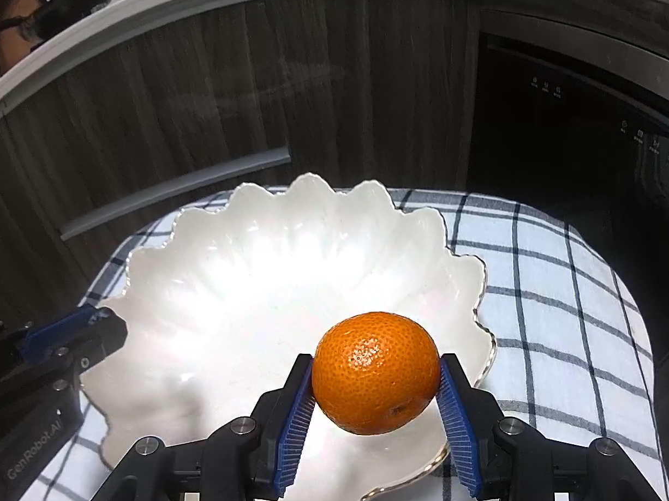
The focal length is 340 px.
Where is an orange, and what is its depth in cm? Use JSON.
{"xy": [375, 374], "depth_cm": 9.6}
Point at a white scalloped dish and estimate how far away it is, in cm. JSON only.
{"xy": [248, 283], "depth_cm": 29.3}
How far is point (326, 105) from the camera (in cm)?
59.7
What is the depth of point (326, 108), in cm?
60.2
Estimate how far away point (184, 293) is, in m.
0.266
